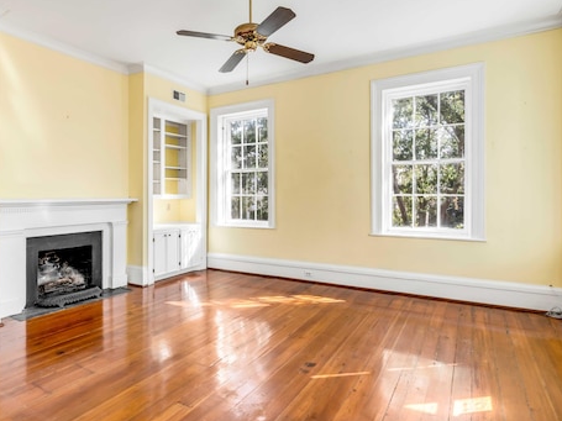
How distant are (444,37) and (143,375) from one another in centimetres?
451

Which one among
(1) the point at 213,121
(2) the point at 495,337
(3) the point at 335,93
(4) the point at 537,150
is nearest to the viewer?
(2) the point at 495,337

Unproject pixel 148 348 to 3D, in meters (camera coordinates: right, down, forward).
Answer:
(-1.07, 1.11, 3.01)

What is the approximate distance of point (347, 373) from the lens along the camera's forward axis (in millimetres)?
2730

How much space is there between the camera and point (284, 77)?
5.37m

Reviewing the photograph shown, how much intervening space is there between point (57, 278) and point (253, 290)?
2.42 meters

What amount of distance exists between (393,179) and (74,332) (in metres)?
3.94

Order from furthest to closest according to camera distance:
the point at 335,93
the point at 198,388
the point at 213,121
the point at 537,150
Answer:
the point at 213,121 → the point at 335,93 → the point at 537,150 → the point at 198,388

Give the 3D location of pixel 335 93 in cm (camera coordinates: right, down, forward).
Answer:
(71, -158, 509)

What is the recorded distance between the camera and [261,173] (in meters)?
5.80

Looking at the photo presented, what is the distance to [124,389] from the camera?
238cm

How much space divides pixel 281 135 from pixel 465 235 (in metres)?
2.69

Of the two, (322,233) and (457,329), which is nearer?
(457,329)

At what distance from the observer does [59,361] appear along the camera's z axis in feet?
9.00

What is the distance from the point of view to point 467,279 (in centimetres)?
446

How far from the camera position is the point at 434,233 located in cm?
468

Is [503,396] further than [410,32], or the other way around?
[410,32]

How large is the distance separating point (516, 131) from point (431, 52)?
1294 millimetres

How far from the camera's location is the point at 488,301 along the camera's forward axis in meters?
4.37

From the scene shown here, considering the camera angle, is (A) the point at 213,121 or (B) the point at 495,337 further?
(A) the point at 213,121

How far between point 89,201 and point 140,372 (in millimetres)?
2562

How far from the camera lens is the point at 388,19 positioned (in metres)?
3.83

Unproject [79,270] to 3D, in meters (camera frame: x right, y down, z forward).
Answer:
(-2.58, 0.77, 4.64)
